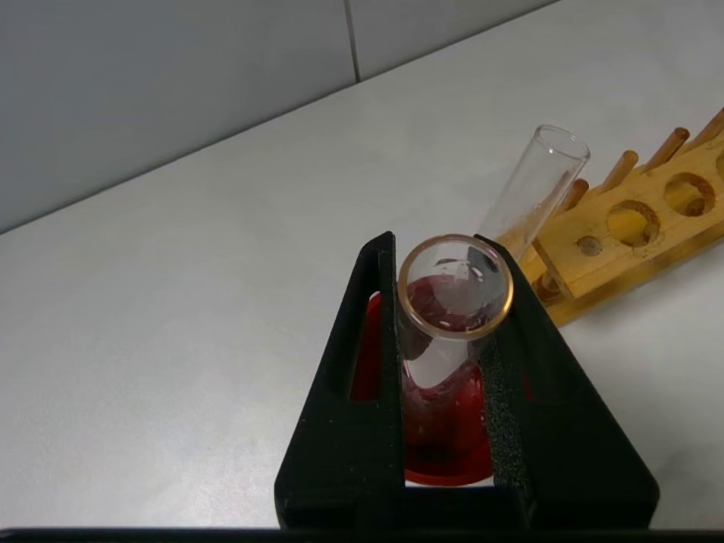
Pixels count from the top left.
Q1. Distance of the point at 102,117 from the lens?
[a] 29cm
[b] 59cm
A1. [a]

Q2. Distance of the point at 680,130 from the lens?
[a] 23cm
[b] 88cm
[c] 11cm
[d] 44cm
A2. [a]

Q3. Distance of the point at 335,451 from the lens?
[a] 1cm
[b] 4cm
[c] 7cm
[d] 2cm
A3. [c]

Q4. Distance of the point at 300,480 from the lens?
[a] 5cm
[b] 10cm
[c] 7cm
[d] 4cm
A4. [c]

